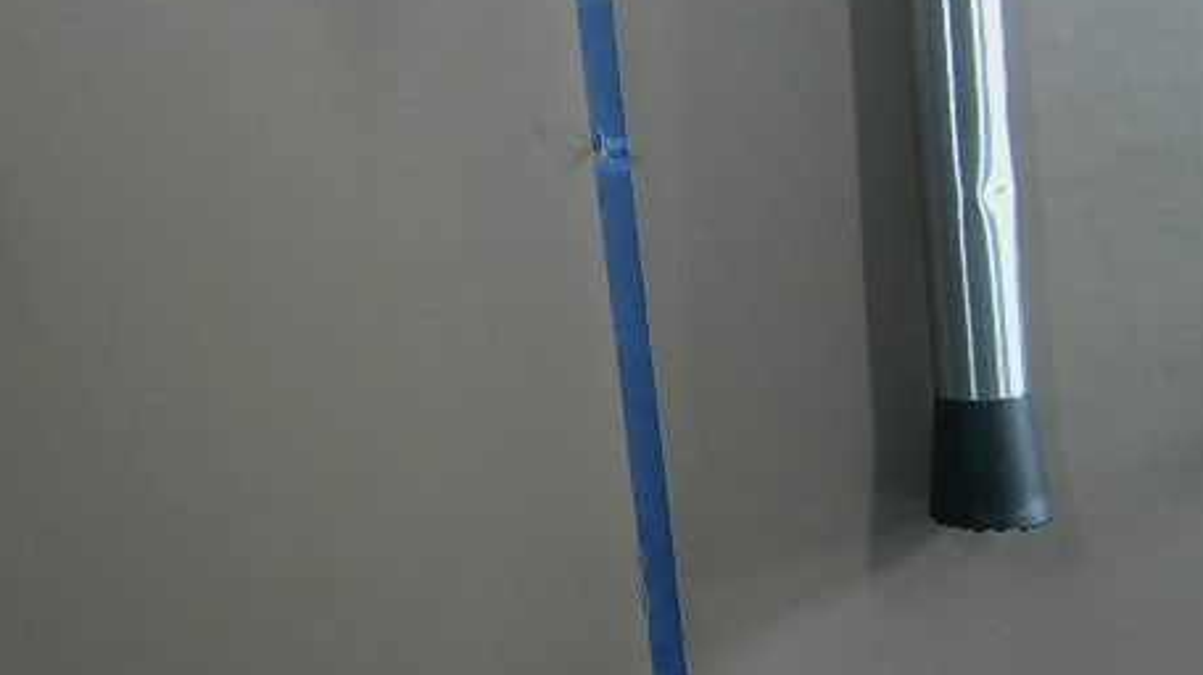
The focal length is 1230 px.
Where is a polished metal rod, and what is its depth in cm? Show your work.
Pixel: (990, 478)
Edges: (919, 139), (1011, 134)
Apparent span = √((1011 - 919)² + (139 - 134)²) = 92 px
Real span ≈ 2.4 cm
Distance = focal length × real span / apparent span = 1230 × 2.4 / 92 = 32.1 cm
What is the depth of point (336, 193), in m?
0.345
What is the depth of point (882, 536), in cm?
35.3
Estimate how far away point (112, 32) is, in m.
0.341
